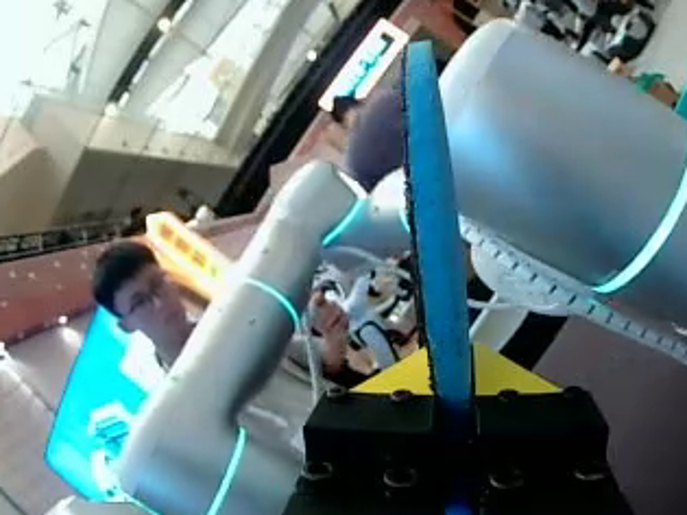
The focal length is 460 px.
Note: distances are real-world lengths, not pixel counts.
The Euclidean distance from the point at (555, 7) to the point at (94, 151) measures 18.8 feet.
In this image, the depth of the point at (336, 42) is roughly 22.8 feet.
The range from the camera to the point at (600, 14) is 11.4 feet.
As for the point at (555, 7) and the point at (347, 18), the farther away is the point at (347, 18).
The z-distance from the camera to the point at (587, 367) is 2.4 feet.
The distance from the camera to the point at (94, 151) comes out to 17.1 feet.
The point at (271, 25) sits 20.3 feet from the camera.
